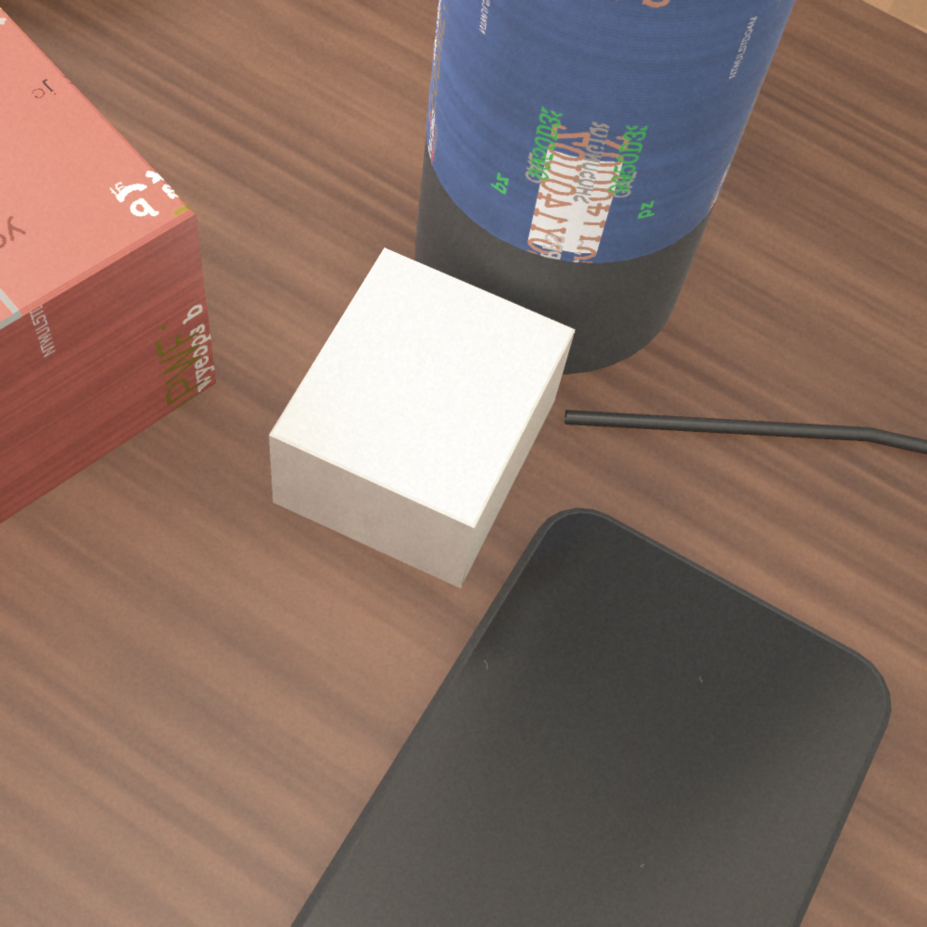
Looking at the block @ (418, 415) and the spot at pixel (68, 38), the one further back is the spot at pixel (68, 38).
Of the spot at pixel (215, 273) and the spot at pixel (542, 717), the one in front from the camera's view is the spot at pixel (542, 717).
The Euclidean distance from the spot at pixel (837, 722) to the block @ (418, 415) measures 96mm.
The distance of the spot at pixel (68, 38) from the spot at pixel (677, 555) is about 189mm.
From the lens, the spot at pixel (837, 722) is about 259mm away.
